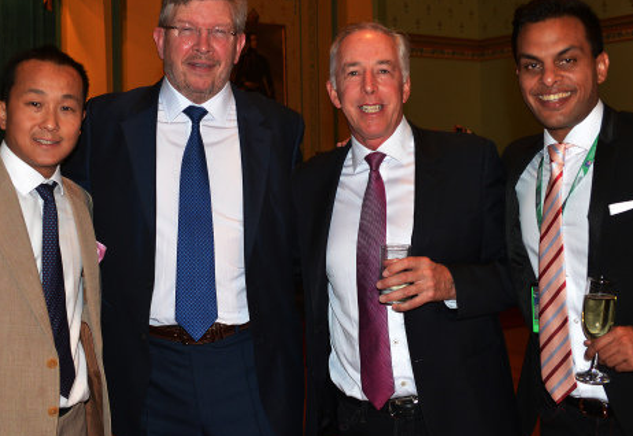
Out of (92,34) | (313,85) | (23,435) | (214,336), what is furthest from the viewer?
(313,85)

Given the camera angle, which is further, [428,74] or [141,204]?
[428,74]

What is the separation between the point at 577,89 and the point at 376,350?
848 mm

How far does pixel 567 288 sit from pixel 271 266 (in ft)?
2.72

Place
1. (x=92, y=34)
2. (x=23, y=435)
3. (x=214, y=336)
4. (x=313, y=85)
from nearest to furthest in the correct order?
(x=23, y=435), (x=214, y=336), (x=92, y=34), (x=313, y=85)

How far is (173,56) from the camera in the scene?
240 cm

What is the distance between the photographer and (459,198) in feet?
7.00

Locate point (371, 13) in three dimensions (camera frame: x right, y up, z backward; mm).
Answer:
(714, 2637, -10346)

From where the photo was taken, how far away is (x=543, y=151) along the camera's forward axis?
2211mm

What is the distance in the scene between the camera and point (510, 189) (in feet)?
7.27

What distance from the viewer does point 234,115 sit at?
2.50m

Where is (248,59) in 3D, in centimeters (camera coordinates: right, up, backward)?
(-80, 186, -941)

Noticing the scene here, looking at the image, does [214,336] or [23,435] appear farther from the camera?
[214,336]

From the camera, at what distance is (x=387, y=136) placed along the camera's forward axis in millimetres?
2237

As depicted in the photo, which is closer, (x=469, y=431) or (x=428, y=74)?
(x=469, y=431)

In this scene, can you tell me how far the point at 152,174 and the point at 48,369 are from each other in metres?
0.66

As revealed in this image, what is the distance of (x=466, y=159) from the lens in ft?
7.11

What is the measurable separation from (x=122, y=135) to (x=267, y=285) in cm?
63

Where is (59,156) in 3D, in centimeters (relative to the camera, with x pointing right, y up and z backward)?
(-66, 16, -204)

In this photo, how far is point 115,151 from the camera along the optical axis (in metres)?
2.39

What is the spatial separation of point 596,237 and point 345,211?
2.18 feet

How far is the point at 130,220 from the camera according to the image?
2.31 metres

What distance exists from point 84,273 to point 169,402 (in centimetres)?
45
